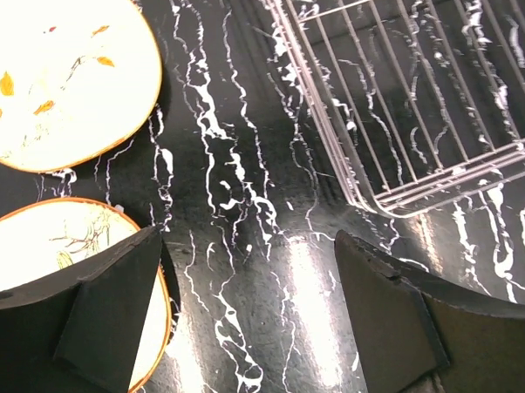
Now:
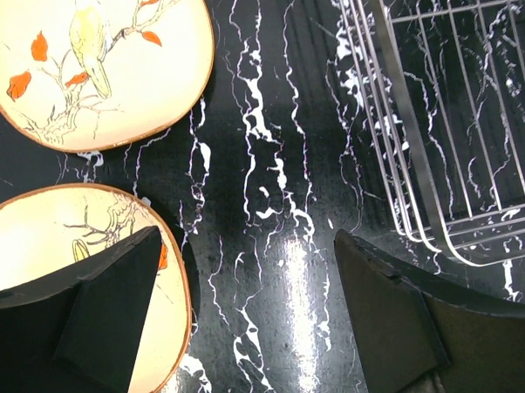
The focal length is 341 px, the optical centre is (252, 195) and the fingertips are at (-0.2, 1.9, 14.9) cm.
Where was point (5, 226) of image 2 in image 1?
out of view
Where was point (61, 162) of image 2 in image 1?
[38, 184]
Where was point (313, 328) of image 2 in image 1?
[286, 304]
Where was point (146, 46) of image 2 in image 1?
[102, 69]
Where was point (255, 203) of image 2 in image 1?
[218, 196]
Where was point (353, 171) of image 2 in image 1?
[304, 155]
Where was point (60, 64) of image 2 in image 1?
[27, 97]
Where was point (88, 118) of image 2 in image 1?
[57, 140]
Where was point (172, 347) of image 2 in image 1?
[156, 336]
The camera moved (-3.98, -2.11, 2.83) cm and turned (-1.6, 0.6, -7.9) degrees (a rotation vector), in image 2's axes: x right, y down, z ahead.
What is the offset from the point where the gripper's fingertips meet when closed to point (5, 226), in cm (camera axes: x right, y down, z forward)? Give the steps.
Same point in image 1: out of view, so can't triangulate
Depth ≈ 28.0 cm
Right of the camera ≈ -20.6 cm
Down from the camera ≈ 2.6 cm
From the fingertips = (right, down, depth) − fingertips = (-20.6, 2.6, 28.0) − (-0.2, 1.9, 14.9) = (-20.4, 0.7, 13.1) cm
Between the fingers? no
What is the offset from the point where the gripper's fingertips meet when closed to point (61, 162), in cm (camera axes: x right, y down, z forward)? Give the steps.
Same point in image 1: (38, 184)
Lens distortion: small
With the camera's turn undone = (38, 184) rotated by (1.6, -0.6, 7.9) degrees = (37, 145)
Disparity in x = 37 − 61 = -24 px
Pixels from centre = 37 − 252 = -215 px
Depth = (focal length × move right − pixels from centre × move ahead) / disparity = (341 × (-3.98) − (-215) × 2.83) / (-24) = (-1357.18 − (-608.45)) / (-24) = -748.73 / (-24) = 31.2 cm
Right of the camera ≈ -17.6 cm
Down from the camera ≈ -3.1 cm
From the fingertips = (right, down, depth) − fingertips = (-17.6, -3.1, 31.2) − (-0.2, 1.9, 14.9) = (-17.4, -5.0, 16.3) cm
Between the fingers? no
